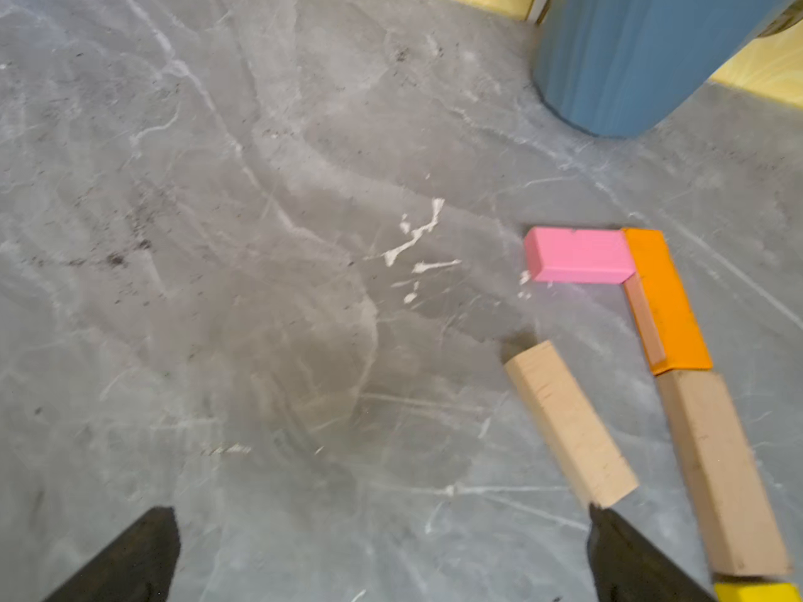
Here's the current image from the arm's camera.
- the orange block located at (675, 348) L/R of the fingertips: right
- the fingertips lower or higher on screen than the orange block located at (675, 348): lower
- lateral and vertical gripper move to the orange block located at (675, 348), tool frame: right by 16.7 centimeters, down by 4.4 centimeters
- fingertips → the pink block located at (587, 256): 21.5 centimeters
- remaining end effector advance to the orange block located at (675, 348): 13.4 centimeters
